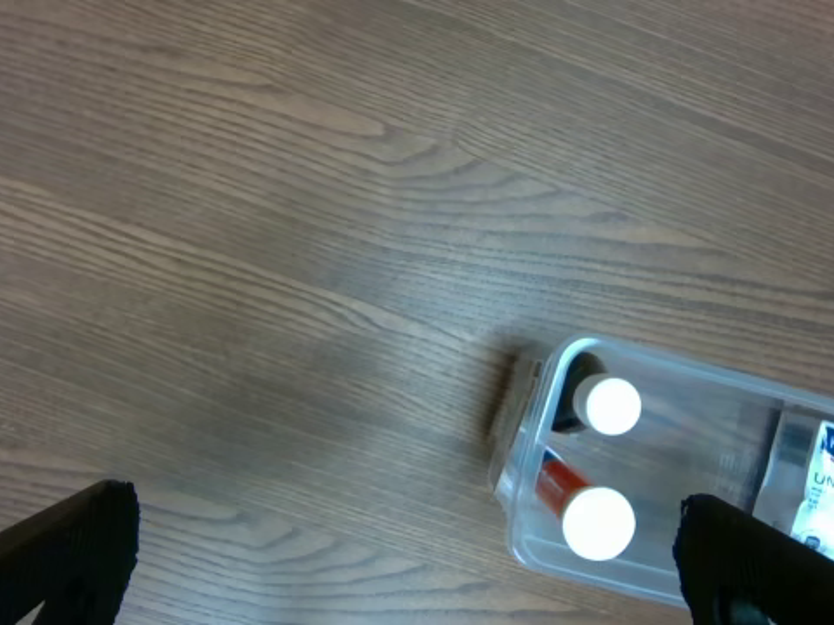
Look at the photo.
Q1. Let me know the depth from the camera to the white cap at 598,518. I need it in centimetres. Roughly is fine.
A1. 26 cm

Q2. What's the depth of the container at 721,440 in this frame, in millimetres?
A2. 418 mm

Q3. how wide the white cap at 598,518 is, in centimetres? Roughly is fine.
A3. 3 cm

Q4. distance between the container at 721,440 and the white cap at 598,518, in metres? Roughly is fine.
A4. 0.21 m

